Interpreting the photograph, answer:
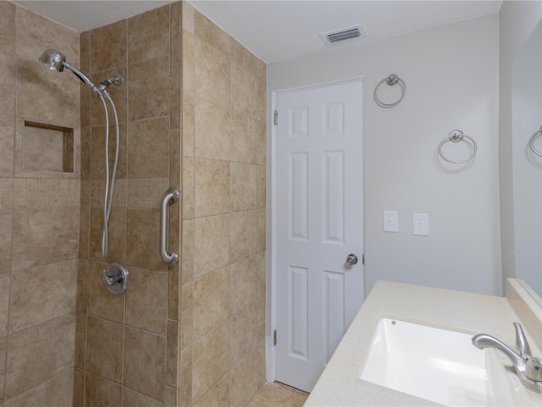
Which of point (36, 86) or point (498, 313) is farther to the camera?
point (36, 86)

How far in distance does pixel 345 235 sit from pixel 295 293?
57 centimetres

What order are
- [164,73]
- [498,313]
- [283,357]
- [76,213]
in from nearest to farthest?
[498,313], [164,73], [76,213], [283,357]

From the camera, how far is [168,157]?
4.69ft

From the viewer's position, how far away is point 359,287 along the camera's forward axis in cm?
184

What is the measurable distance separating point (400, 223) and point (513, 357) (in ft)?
3.29

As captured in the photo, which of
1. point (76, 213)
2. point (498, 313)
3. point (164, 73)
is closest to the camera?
point (498, 313)

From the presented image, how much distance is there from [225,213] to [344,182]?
0.79m

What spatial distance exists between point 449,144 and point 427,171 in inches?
7.2

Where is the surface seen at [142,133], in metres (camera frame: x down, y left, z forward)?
(-0.36, 0.65, 1.50)

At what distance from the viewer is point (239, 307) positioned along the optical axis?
6.02ft

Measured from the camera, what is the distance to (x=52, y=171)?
1634mm

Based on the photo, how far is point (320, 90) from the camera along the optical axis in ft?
6.40

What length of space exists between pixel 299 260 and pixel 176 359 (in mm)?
977

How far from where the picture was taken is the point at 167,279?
4.68 ft

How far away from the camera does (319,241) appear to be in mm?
1963

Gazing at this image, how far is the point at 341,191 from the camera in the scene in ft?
6.19

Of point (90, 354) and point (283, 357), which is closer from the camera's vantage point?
point (90, 354)

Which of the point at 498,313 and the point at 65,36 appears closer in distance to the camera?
the point at 498,313

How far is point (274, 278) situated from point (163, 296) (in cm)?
89

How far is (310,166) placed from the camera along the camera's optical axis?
1.98 meters

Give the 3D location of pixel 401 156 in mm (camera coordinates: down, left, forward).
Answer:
(-281, -778, 1702)

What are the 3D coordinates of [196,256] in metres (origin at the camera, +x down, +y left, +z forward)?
(0.27, 0.38, 1.48)
